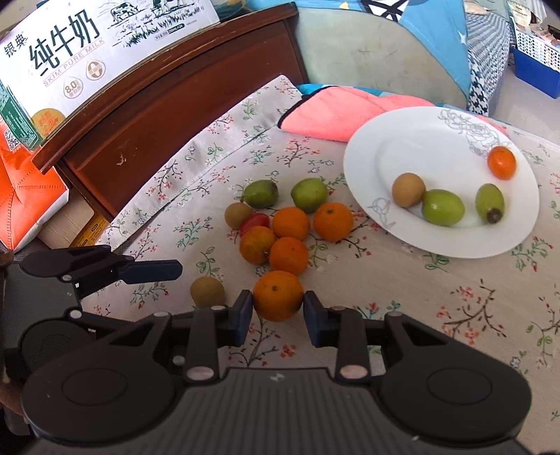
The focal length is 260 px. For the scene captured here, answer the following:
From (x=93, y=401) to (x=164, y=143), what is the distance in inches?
14.54

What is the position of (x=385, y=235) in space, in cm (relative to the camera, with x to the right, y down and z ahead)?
(8.8, 0.0, 19.6)

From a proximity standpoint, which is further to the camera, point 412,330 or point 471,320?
point 471,320

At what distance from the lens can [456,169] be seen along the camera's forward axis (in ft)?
0.673

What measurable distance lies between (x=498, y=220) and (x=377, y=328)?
15.9 cm

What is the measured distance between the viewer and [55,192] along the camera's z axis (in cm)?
31.2

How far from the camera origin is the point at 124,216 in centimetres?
31.2

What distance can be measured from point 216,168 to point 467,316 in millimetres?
336

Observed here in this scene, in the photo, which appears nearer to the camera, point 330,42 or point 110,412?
point 110,412

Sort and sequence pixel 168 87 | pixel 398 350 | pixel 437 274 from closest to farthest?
1. pixel 398 350
2. pixel 437 274
3. pixel 168 87

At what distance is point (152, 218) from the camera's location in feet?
1.086

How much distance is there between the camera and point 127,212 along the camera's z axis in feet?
1.030

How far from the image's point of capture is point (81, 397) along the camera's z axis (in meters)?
0.038

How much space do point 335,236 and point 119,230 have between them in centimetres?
27.8

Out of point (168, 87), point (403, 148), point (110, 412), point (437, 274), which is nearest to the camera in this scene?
point (110, 412)

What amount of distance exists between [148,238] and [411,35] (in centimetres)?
46.9

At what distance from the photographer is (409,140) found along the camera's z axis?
0.799 feet

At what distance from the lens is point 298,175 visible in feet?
0.918

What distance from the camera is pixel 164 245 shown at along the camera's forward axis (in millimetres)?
285

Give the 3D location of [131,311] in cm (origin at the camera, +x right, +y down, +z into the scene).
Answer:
(-15.2, 8.0, 23.8)

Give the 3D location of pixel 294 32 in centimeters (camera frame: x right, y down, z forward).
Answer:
(3.6, -40.1, 40.0)

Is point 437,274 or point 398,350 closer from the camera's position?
point 398,350

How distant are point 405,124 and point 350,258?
18.1cm
